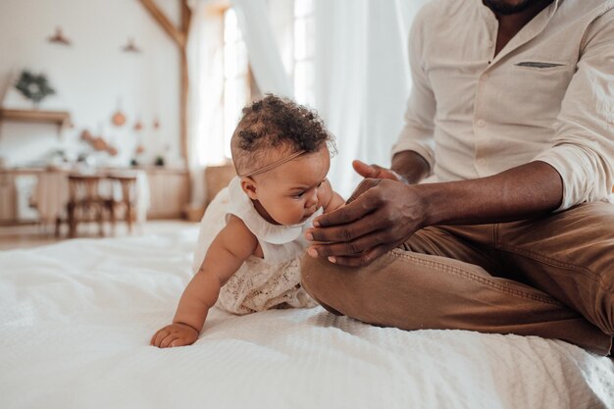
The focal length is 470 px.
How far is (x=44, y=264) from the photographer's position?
1466 millimetres

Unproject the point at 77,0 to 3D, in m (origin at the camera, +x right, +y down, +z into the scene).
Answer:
(-3.18, -2.83, 6.50)

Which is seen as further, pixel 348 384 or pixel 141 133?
pixel 141 133

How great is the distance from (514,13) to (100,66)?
6707 mm

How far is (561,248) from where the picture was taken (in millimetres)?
804

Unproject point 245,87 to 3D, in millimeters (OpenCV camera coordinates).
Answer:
(-753, -1435, 5754)

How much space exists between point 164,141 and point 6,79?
216 centimetres

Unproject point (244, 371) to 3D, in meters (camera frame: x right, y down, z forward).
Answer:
(-0.09, 0.23, 0.64)

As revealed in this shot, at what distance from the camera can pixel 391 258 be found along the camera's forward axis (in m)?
0.82

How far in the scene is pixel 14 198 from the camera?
224 inches

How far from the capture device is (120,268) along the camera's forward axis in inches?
57.7

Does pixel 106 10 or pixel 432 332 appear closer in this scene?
pixel 432 332

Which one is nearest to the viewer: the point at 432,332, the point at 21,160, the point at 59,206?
the point at 432,332

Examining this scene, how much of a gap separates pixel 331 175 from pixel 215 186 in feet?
3.45

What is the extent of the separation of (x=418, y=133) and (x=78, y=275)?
111cm

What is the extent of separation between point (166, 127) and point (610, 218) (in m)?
7.10

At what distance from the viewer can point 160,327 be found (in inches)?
37.0

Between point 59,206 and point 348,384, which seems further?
point 59,206

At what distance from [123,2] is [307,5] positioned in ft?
16.2

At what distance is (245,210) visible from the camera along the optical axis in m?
0.98

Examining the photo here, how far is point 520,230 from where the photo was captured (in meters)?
0.92

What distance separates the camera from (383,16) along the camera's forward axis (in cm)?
197

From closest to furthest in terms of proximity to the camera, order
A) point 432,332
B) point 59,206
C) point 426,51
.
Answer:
point 432,332
point 426,51
point 59,206
